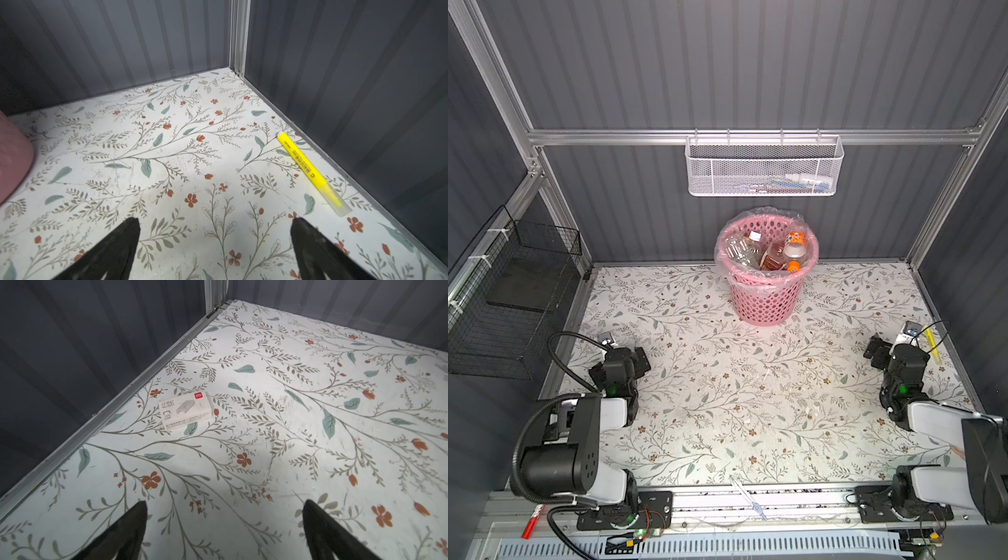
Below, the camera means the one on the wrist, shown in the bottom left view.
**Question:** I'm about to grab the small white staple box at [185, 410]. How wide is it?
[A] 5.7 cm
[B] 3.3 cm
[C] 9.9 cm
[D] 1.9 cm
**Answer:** B

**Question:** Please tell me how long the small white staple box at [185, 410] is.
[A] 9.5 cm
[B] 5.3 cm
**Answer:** B

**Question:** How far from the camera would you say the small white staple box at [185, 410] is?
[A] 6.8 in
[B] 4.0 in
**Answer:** A

